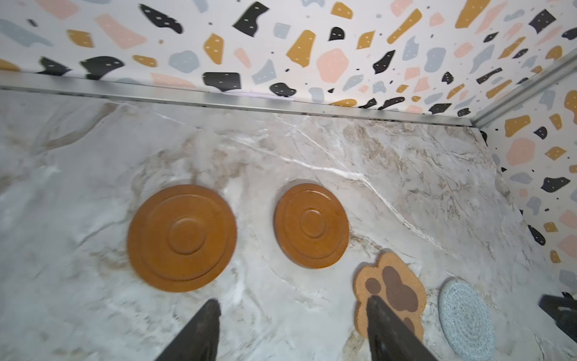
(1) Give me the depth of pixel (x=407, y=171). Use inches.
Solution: 16.1 inches
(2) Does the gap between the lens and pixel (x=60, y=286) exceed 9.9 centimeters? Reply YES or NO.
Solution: YES
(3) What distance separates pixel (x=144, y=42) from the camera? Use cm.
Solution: 27.3 centimeters
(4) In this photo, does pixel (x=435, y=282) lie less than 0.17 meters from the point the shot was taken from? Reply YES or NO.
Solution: NO
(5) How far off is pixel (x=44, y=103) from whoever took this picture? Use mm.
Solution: 254 millimeters
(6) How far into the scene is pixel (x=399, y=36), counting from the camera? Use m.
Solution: 0.337 meters
